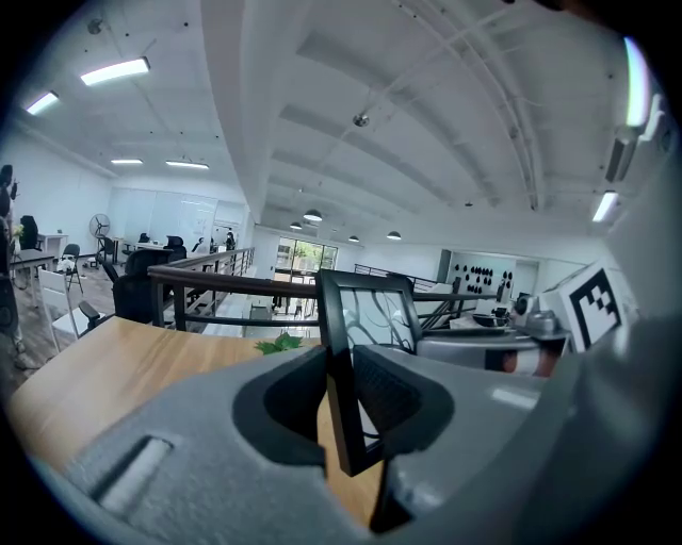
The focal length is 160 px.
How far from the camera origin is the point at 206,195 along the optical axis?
12.451 feet

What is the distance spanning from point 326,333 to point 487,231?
6677 millimetres

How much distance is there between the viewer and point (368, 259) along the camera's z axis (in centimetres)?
779.0

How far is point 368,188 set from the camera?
5.06 metres

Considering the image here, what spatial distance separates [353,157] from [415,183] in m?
2.04

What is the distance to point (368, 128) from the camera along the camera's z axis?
2.51 meters

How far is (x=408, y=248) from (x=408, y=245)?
0.482ft

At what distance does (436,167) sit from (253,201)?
15.482 feet

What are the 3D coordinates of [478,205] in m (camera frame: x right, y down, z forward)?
(4.628, -2.105, 4.219)

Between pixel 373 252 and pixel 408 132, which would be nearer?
pixel 408 132

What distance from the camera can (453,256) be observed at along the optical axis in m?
6.13

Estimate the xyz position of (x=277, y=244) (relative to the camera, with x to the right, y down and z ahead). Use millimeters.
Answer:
(-2841, -1083, 6866)

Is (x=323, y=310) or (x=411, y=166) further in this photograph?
(x=411, y=166)

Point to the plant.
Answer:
[281,344]

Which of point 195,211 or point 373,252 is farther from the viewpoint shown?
point 373,252

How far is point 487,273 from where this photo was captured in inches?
202.75

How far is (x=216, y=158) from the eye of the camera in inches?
127.39

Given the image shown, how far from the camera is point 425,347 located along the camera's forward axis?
0.13 metres
